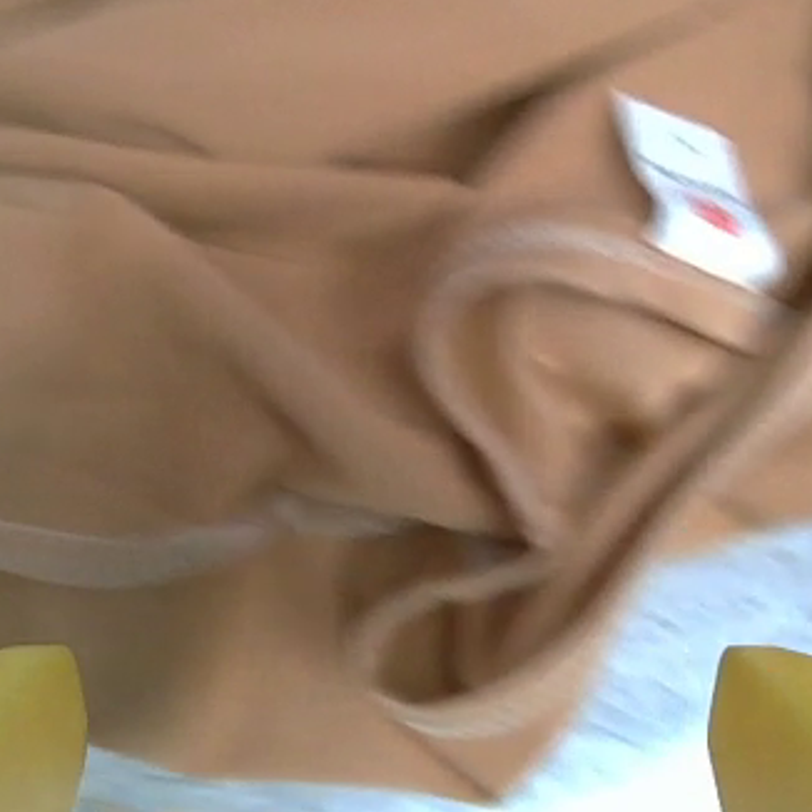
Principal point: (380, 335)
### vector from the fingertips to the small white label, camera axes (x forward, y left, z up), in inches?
[2.9, -2.2, 2.1]

